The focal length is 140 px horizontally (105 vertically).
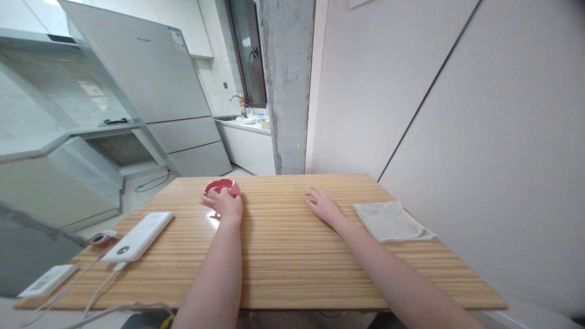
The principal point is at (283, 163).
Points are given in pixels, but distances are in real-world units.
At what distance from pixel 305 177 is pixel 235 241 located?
382 millimetres

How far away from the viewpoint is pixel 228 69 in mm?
1741

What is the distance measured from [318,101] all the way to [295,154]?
376 mm

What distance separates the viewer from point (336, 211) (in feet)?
1.20

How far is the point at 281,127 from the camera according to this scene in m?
0.79

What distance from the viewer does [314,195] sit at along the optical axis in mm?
433

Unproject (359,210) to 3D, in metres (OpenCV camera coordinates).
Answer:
(0.224, 0.185, 0.416)

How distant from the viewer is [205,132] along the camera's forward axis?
1361 mm

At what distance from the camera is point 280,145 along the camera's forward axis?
34.14 inches

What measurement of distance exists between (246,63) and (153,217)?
210.4cm

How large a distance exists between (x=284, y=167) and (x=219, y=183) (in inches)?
21.80

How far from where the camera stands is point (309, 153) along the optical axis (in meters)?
0.81

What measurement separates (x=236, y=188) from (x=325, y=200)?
28.6 cm

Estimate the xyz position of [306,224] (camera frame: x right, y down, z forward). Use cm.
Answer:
(6.7, 23.4, 40.1)

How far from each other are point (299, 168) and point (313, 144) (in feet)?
0.73

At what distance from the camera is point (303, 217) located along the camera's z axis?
1.400 feet

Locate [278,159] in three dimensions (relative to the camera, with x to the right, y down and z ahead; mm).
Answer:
(-36, -28, 974)

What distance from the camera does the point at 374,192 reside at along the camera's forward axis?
51.6 cm
